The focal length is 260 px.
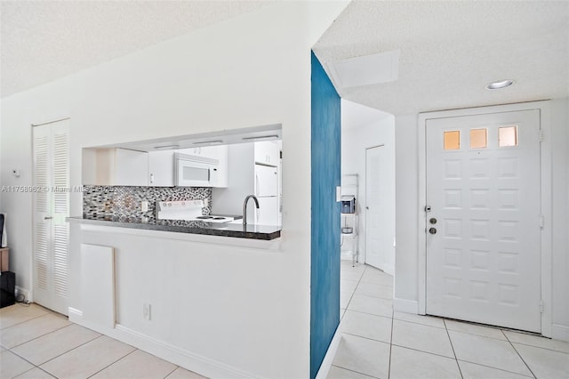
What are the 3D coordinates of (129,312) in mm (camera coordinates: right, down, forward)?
(-1357, 1077, 2318)

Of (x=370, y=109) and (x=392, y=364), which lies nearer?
(x=392, y=364)

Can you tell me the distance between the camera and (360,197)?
5.15m

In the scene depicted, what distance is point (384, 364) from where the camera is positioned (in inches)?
81.4

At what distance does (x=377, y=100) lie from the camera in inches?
104

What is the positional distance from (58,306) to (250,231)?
9.26 feet

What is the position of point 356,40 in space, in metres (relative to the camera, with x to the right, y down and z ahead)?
(0.44, -0.91, 1.62)

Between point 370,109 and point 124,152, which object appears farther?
point 370,109

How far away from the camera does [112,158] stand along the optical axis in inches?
103

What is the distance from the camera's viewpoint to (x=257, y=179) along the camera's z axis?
4125 mm

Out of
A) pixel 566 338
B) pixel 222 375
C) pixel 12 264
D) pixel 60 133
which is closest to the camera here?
pixel 222 375

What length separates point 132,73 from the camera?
2361 millimetres

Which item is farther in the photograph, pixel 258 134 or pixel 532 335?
pixel 532 335

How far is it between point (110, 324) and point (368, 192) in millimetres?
4237

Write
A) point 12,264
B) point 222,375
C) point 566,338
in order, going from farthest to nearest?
point 12,264 → point 566,338 → point 222,375

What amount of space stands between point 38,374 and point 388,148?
483 cm

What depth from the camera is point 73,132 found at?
2752mm

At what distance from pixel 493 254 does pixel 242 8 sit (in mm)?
3180

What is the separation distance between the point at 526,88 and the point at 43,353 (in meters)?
4.65

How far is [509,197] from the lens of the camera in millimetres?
2639

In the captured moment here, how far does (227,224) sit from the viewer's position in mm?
2113

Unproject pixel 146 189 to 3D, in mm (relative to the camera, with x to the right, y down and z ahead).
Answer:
(-1708, 5, 3273)

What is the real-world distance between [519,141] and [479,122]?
1.27 feet
